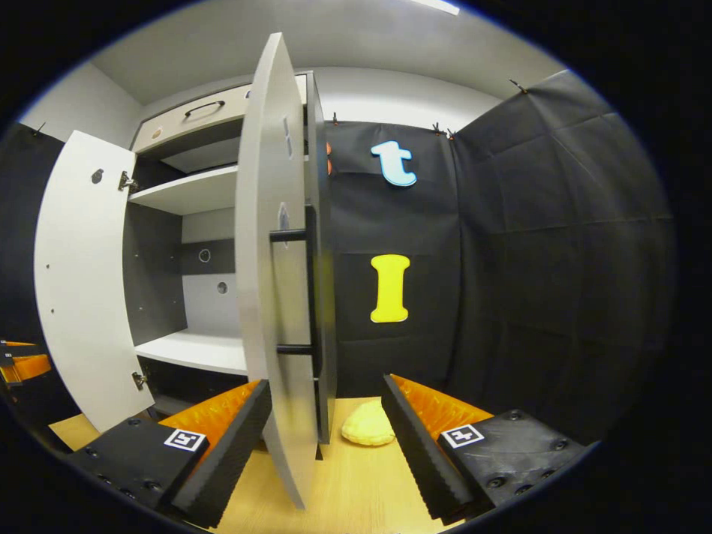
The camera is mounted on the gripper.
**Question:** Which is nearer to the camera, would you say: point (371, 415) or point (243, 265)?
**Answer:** Point (243, 265)

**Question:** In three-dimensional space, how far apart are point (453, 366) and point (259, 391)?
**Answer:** Roughly 115.6 cm

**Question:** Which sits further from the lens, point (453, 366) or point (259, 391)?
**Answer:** Point (453, 366)

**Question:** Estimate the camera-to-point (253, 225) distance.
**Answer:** Roughly 13.5 cm

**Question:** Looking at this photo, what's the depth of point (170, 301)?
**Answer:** Roughly 57.5 cm

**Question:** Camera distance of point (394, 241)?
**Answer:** Roughly 99.6 cm

